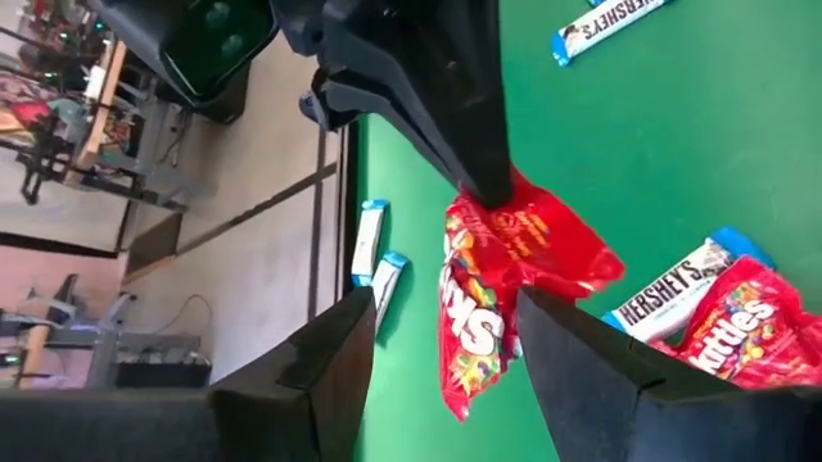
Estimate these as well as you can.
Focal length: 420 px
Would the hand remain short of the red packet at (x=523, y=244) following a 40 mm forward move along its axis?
Nope
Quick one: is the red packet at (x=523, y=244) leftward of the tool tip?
Nope
